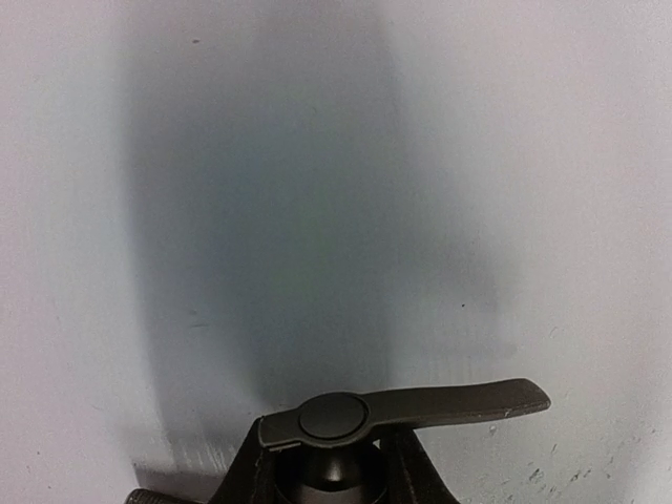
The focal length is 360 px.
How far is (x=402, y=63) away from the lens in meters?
0.10

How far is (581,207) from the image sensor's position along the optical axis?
0.10 metres

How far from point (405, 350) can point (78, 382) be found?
0.376 feet

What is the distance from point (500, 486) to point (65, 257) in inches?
7.08

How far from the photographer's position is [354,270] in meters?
0.10

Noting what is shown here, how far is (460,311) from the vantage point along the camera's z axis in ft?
0.34

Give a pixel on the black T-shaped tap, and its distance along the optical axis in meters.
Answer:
(336, 441), 0.068 meters

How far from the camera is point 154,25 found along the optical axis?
95mm

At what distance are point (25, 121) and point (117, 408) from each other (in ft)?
0.36

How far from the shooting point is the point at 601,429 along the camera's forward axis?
11.0 cm

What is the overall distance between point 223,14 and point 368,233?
0.08 meters

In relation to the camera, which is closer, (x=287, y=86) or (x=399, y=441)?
(x=399, y=441)

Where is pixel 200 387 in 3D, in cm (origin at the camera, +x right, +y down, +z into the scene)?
(-4.0, 4.3, 10.4)

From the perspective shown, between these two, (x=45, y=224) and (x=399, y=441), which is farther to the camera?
(x=45, y=224)

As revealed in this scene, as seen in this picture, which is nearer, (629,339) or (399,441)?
(399,441)

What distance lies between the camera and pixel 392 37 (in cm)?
9.7

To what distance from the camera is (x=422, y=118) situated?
9.9 cm

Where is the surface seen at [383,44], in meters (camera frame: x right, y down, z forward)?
(0.017, -0.064, 0.097)
